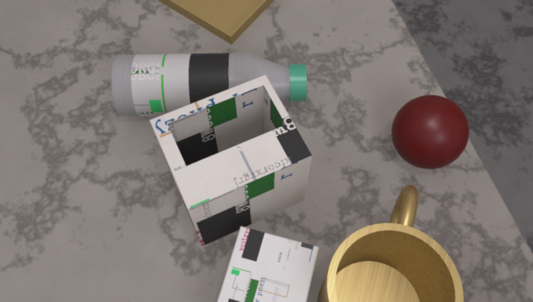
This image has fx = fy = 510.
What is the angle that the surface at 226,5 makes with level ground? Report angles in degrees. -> 0 deg.
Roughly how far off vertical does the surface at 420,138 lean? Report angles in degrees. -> 40 deg.
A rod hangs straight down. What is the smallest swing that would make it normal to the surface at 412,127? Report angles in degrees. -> 48 deg.
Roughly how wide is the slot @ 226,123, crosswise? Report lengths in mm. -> 35 mm.
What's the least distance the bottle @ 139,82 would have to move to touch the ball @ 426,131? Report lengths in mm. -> 70 mm.
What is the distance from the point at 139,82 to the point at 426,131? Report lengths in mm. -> 216 mm.
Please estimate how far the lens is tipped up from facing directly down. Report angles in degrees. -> 27 deg.
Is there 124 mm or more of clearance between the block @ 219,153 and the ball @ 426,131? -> No.
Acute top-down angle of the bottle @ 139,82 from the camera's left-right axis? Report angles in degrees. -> 1 deg.
